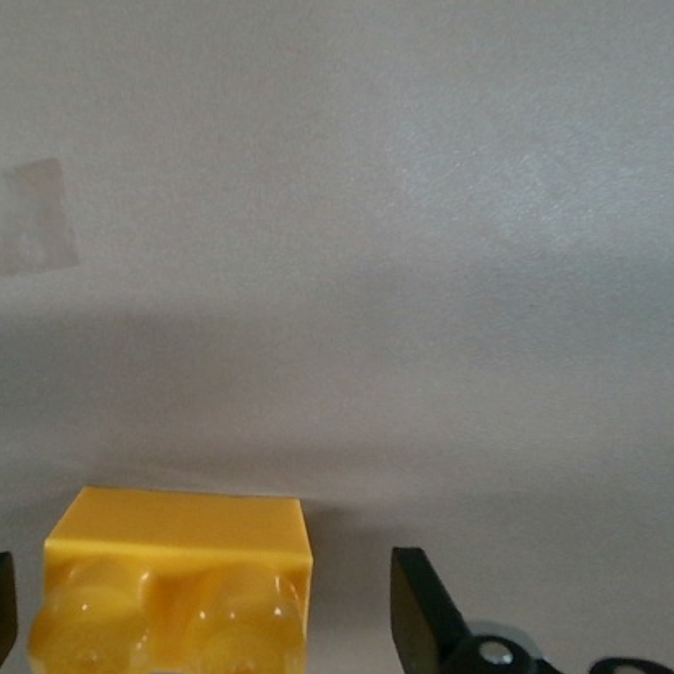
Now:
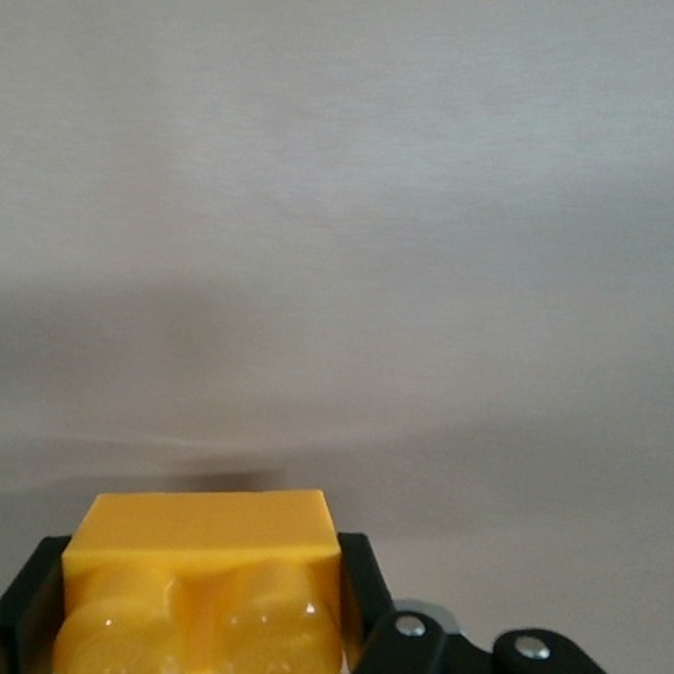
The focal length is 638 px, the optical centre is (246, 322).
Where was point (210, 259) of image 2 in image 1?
[424, 290]
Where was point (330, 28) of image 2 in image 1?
[573, 49]
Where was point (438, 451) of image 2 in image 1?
[656, 521]
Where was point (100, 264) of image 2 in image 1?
[304, 287]
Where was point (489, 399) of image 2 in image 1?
out of view
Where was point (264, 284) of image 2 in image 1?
[480, 321]
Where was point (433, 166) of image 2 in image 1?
[673, 204]
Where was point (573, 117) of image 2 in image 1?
out of view
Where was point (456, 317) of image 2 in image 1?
out of view
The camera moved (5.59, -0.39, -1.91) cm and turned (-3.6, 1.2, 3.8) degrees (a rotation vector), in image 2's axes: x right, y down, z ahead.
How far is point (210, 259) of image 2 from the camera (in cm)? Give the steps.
Same point in image 1: (424, 290)
Lens distortion: small
Corrected for the turn = (424, 290) rotated by (3.6, -1.2, -3.8) degrees = (407, 239)
Disparity in x = 407 - 210 = 197 px
Pixels from centre = 407 - 246 = 161 px
Depth = (focal length * move right - pixels from centre * move ahead) / disparity = (638 * 5.59 - 161 * (-1.91)) / 197 = (3566.42 - (-307.51)) / 197 = 3873.93 / 197 = 19.7 cm
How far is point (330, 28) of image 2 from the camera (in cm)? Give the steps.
Same point in image 1: (573, 49)
Lens distortion: small
Corrected for the turn = (573, 49) rotated by (3.6, -1.2, -3.8) degrees = (546, -18)
Disparity in x = 546 - 330 = 216 px
Pixels from centre = 546 - 246 = 300 px
Depth = (focal length * move right - pixels from centre * move ahead) / disparity = (638 * 5.59 - 300 * (-1.91)) / 216 = (3566.42 - (-573)) / 216 = 4139.42 / 216 = 19.2 cm
